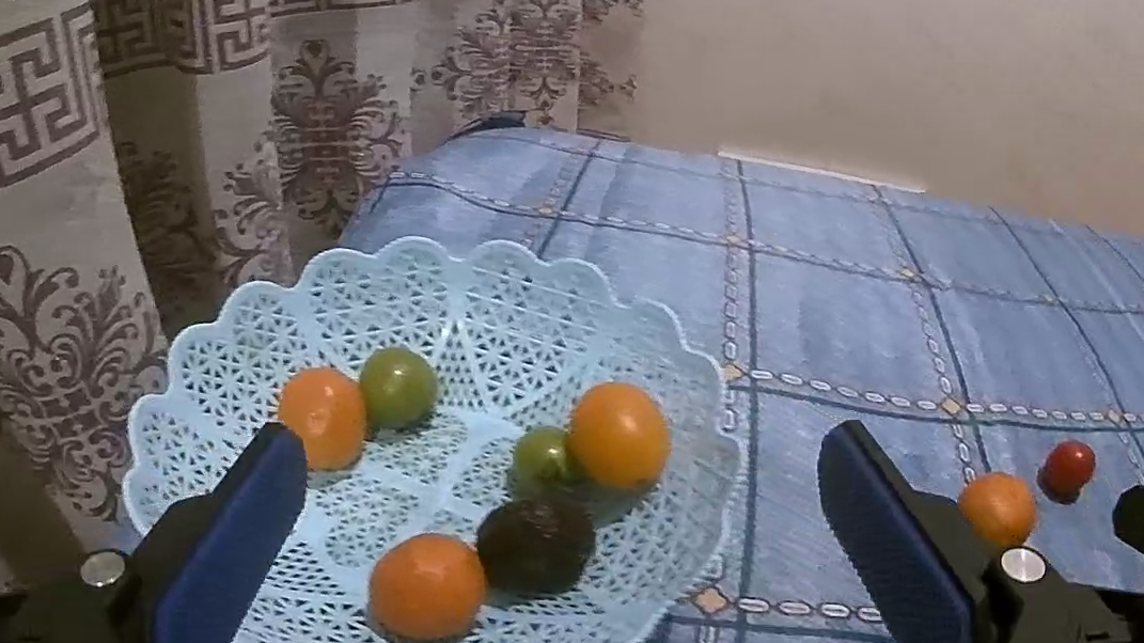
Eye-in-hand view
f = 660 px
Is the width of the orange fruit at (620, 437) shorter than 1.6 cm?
no
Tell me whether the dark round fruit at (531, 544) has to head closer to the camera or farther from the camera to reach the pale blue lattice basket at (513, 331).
farther
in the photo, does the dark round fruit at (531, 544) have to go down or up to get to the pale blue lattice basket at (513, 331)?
up
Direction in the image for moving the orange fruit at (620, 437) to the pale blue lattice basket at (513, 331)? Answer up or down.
up
